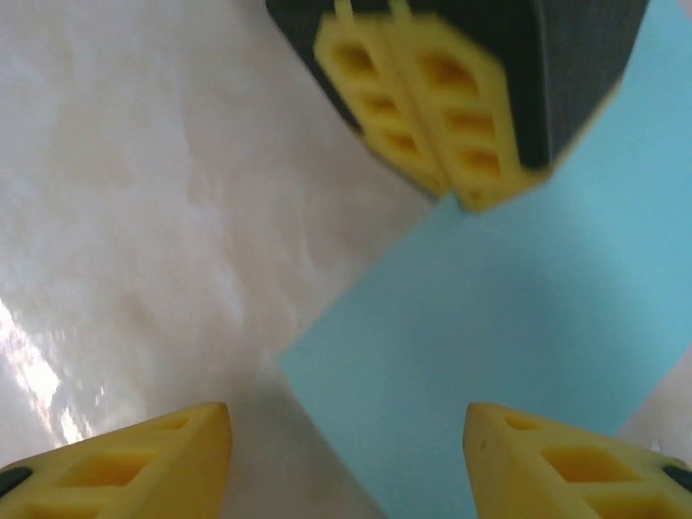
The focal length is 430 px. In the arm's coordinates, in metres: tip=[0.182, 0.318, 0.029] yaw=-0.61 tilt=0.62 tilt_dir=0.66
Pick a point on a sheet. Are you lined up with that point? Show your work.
Sheet: pixel (519, 314)
Where the gripper would land, going straight down: (331, 406)
Gap right in the image ≈ 0.057 m
Gap up in the image ≈ 0.024 m
Image right, in the arm's axes = (cos(yaw), sin(yaw)) = (cos(-0.61), sin(-0.61)) = (0.820, -0.573)
Image up, in the arm's axes = (-sin(yaw), cos(yaw)) = (0.573, 0.820)
Move = gap right × image right + gap up × image up = 0.057 × (0.820, -0.573) + 0.024 × (0.573, 0.820) = (0.060, -0.013) m
Target = tip + move = (0.182, 0.318) + (0.060, -0.013) = (0.242, 0.305) m
Length of the move = √(0.060² + (-0.013)²) = 0.061 m
Lined up (within 0.02 m)? 0.061 ≥ 0.02, so no
